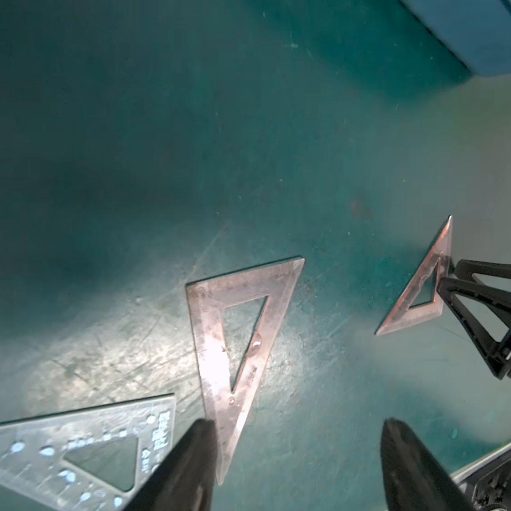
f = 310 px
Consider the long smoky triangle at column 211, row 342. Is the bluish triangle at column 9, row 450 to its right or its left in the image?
left
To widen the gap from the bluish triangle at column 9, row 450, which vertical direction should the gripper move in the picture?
up
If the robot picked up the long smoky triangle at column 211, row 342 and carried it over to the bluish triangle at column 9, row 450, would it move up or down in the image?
down
